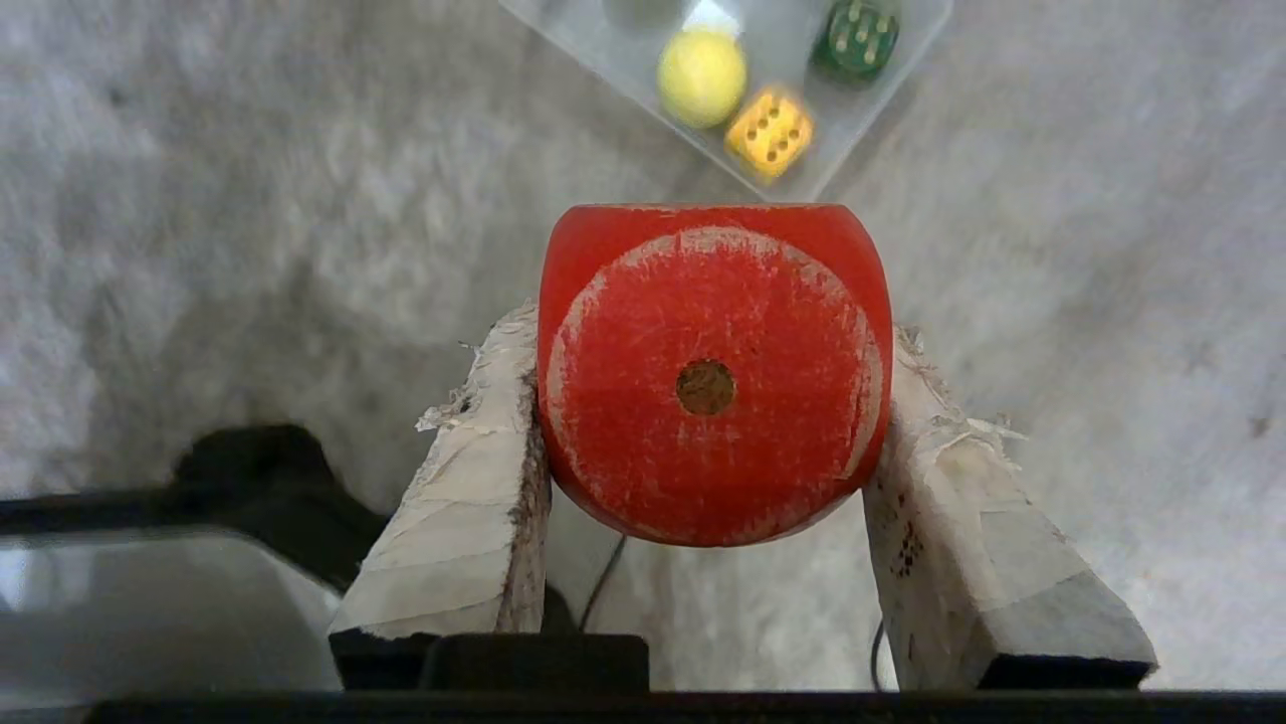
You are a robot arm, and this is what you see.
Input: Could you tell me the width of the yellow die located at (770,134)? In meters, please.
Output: about 0.05 m
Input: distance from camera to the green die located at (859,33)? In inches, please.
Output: about 18 in
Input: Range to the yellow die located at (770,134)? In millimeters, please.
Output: about 466 mm
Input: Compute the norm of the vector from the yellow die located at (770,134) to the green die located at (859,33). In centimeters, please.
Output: about 9 cm
